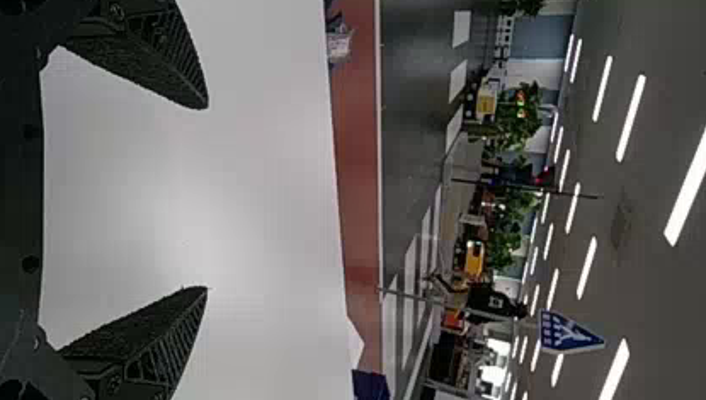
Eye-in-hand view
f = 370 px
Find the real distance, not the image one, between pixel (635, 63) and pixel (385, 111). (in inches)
186.8 in.
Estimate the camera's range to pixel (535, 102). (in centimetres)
911.6 cm.
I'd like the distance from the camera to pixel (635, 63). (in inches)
219.4 in.
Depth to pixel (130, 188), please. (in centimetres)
26.3 cm.
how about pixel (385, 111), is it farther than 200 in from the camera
Nope.
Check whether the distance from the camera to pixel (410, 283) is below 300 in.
Yep.
